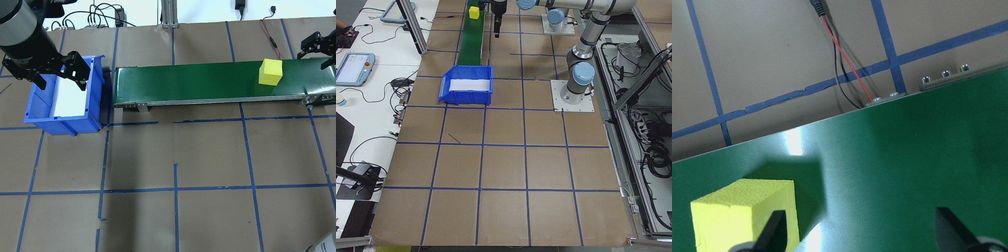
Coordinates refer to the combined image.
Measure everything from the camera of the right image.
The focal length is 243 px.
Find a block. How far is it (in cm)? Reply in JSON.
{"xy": [746, 215], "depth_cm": 17.5}
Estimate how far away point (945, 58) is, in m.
0.240
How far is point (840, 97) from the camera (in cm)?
27.6
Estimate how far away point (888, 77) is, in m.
0.259
